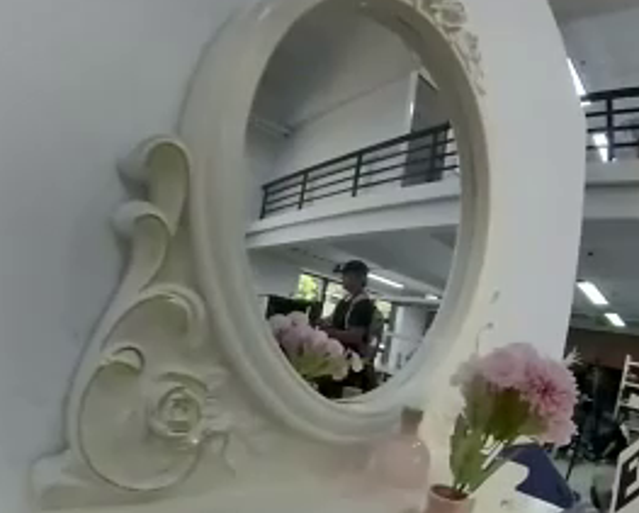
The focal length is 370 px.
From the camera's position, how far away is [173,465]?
0.287 m

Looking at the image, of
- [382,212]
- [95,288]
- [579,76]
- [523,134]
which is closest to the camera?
[95,288]

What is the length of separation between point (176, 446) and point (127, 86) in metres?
0.335

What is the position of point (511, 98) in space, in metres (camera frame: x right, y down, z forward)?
(0.376, -0.342, 0.719)

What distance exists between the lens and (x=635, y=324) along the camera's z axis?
456.0 cm

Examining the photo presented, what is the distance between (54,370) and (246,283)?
0.190 metres

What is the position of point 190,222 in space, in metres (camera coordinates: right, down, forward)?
(-0.110, -0.032, 0.320)

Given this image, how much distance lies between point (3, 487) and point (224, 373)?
0.767 feet

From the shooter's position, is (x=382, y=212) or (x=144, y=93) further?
(x=382, y=212)

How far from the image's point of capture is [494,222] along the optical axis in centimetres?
64.5

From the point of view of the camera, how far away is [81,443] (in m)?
0.242

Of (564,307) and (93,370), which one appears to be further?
(564,307)

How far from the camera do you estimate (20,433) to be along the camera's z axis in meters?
0.243

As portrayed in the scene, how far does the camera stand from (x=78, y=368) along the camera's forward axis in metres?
0.280

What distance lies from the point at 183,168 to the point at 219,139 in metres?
0.044

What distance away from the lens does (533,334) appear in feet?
2.732

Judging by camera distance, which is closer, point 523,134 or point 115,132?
point 115,132

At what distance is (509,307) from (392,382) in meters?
0.335

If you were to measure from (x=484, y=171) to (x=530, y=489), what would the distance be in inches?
35.28

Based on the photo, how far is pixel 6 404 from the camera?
0.794 ft

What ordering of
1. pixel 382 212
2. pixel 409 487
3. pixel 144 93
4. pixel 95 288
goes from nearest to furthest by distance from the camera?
pixel 95 288
pixel 144 93
pixel 409 487
pixel 382 212

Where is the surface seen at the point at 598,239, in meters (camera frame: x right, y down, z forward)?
(2.785, -0.351, 3.279)

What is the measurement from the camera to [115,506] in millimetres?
250
